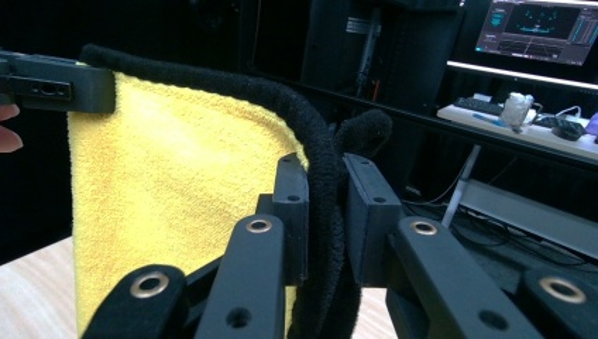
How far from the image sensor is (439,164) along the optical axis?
1.865 m

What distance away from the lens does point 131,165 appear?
157mm

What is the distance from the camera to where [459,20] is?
49.48 inches

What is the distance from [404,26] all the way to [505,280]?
134.5 cm

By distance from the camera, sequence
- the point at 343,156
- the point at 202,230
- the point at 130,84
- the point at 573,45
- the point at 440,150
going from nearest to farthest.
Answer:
the point at 343,156
the point at 202,230
the point at 130,84
the point at 573,45
the point at 440,150

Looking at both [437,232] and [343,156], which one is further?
[343,156]

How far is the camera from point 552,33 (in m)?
1.172

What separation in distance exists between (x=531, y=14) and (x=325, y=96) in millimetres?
858

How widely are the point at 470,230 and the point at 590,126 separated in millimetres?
870

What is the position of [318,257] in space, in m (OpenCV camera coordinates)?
(0.006, 0.025, 0.088)

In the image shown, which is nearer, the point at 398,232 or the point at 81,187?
the point at 398,232

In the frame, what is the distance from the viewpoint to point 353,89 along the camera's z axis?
196.6 centimetres

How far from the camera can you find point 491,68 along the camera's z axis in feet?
4.318

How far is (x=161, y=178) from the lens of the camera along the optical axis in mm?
149

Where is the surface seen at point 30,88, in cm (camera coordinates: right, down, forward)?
(-12.8, -3.9, 14.6)

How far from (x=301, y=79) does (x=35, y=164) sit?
101.9cm

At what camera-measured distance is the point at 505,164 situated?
1580 millimetres

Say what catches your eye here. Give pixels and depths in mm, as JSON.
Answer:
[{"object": "cloth", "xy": [177, 191], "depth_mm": 144}]
